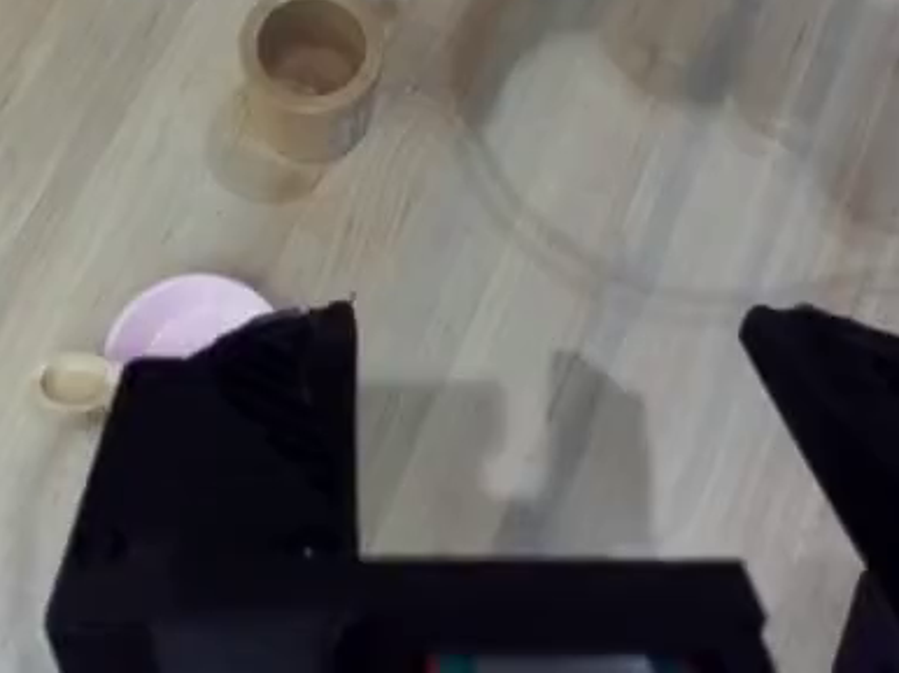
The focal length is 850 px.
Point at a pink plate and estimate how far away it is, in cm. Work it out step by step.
Position in the image: (192, 308)
Edge pixels: (105, 353), (242, 284)
Apparent size = √((242 − 105)² + (353 − 284)²) = 153 px
Real size ≈ 6.3 cm
Distance = focal length × real size / apparent size = 850 × 6.3 / 153 = 35.0 cm
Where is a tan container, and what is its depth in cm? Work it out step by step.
Position in the image: (310, 31)
Edge pixels: (245, 71), (380, 71)
Apparent size = 380 − 245 = 135 px
Real size ≈ 5.4 cm
Distance = focal length × real size / apparent size = 850 × 5.4 / 135 = 34.0 cm
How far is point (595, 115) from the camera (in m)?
0.403
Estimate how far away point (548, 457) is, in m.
0.366
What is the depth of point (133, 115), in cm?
38.8
